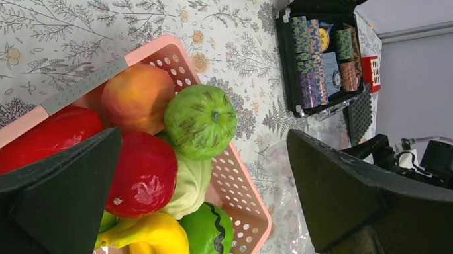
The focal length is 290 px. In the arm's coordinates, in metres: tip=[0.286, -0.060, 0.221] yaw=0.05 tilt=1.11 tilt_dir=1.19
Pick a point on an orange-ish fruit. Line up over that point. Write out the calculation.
Orange-ish fruit: pixel (138, 93)
Where the gripper would land: (79, 126)
Gap right in the picture ≈ 0.031 m
Gap up in the picture ≈ 0.033 m
Picture right, in the arm's axes = (cos(yaw), sin(yaw)) = (cos(0.05), sin(0.05)) = (0.999, 0.050)
Picture up, in the arm's axes = (-sin(yaw), cos(yaw)) = (-0.050, 0.999)
Move = gap right * picture right + gap up * picture up = 0.031 * (0.999, 0.050) + 0.033 * (-0.050, 0.999) = (0.029, 0.035) m
Goal = tip + move = (0.286, -0.060) + (0.029, 0.035) = (0.315, -0.025) m
Length of the move = sqrt(0.029^2 + 0.035^2) = 0.045 m
Lined up before the move (within 0.02 m)? 0.045 >= 0.02, so no
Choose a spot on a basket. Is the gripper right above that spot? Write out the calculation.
Basket: pixel (231, 190)
Where the gripper would land: (79, 126)
Gap right in the picture ≈ 0.195 m
Gap up in the picture ≈ -0.092 m
Picture right, in the arm's axes = (cos(yaw), sin(yaw)) = (cos(0.05), sin(0.05)) = (0.999, 0.050)
Picture up, in the arm's axes = (-sin(yaw), cos(yaw)) = (-0.050, 0.999)
Move = gap right * picture right + gap up * picture up = 0.195 * (0.999, 0.050) + (-0.092) * (-0.050, 0.999) = (0.199, -0.082) m
Goal = tip + move = (0.286, -0.060) + (0.199, -0.082) = (0.485, -0.142) m
Length of the move = sqrt(0.199^2 + (-0.082)^2) = 0.215 m
Lined up (within 0.02 m)? 0.215 >= 0.02, so no
